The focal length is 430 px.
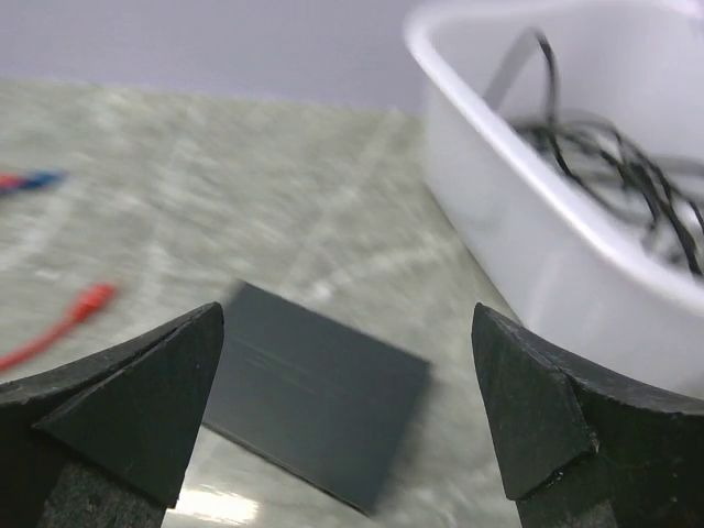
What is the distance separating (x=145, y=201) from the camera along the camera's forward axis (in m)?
0.416

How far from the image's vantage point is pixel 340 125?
49.9 centimetres

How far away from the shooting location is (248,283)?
329 mm

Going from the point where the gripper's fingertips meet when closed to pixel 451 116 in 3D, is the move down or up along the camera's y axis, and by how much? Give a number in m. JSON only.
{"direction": "up", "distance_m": 0.120}

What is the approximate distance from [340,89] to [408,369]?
14.22 inches

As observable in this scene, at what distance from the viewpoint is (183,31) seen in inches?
19.23

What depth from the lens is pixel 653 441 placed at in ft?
0.181

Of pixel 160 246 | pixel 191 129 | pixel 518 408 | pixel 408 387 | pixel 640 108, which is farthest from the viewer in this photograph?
pixel 191 129

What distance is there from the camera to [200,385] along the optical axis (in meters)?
0.130

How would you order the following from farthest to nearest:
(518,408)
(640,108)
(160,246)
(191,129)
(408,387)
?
(191,129), (640,108), (160,246), (408,387), (518,408)

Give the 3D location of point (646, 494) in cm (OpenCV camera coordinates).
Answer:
(4.0, 3.3, 6.0)

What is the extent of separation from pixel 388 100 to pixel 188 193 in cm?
25.5

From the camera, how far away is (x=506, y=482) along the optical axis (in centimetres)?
11.2

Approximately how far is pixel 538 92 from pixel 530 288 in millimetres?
257

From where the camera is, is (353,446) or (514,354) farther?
(353,446)

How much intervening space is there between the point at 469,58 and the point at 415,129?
120mm

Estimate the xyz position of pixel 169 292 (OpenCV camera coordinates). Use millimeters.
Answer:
(-155, 25, 352)

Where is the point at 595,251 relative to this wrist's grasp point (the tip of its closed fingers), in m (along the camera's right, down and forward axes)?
(0.116, -0.023, 0.053)

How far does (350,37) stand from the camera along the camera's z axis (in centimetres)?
47.0

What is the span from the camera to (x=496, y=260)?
32.8cm

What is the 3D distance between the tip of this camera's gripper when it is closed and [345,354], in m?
0.151

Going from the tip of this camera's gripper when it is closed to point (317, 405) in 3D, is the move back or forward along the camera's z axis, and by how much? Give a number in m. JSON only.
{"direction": "forward", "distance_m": 0.122}

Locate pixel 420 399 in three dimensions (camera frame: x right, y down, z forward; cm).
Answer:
(3.9, 8.8, 27.6)

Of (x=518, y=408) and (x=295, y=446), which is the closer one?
(x=518, y=408)

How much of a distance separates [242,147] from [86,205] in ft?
0.534

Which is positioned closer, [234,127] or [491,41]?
[491,41]

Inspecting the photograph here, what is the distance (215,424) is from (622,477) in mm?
248
